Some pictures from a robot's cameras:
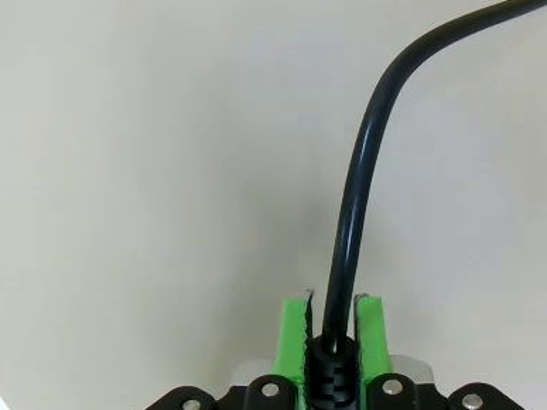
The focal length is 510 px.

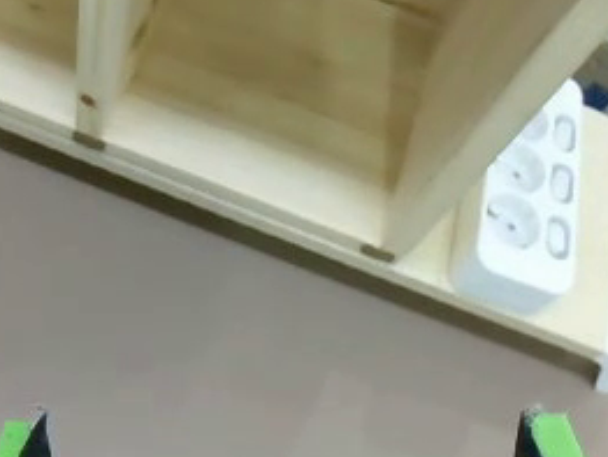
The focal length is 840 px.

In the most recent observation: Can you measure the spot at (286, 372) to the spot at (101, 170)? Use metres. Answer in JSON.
{"value_m": 0.183}
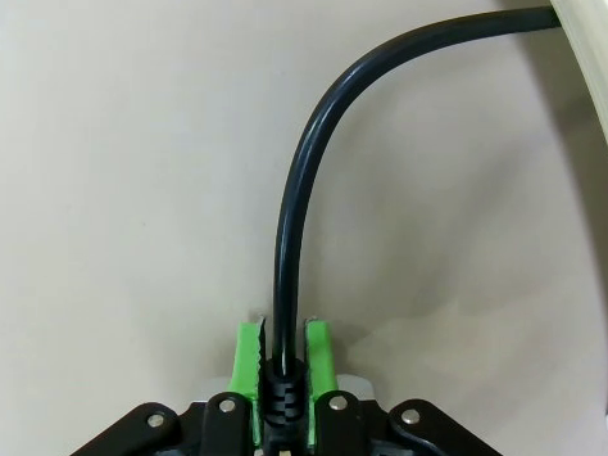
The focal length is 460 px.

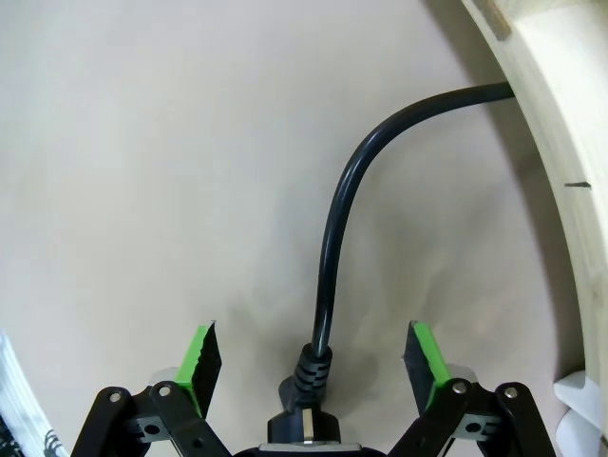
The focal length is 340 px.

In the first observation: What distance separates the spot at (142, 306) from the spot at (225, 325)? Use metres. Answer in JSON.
{"value_m": 0.042}
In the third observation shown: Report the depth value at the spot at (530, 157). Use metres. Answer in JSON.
{"value_m": 0.147}
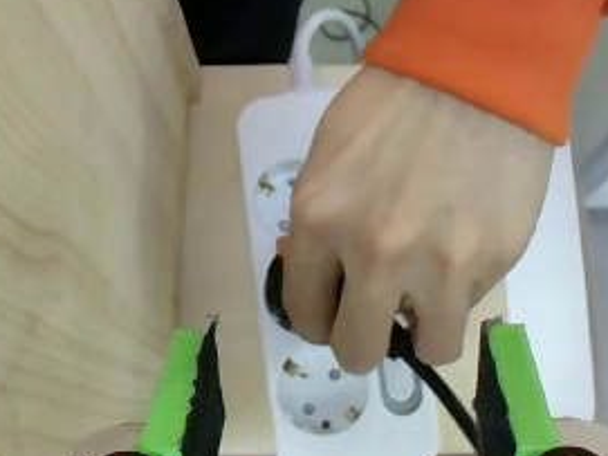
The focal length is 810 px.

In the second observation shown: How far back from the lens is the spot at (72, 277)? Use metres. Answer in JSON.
{"value_m": 0.521}
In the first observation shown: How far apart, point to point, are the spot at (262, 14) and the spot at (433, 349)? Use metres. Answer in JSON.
{"value_m": 0.182}
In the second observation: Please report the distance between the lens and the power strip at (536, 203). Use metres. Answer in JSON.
{"value_m": 0.529}
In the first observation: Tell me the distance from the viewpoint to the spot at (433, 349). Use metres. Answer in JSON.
{"value_m": 0.239}
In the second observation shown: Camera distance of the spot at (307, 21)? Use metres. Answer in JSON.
{"value_m": 0.562}
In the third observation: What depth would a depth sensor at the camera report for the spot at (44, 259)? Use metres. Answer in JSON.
{"value_m": 0.172}
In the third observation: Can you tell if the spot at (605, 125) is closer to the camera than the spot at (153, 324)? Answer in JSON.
{"value": true}
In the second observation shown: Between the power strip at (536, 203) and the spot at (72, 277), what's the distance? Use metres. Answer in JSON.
{"value_m": 0.301}
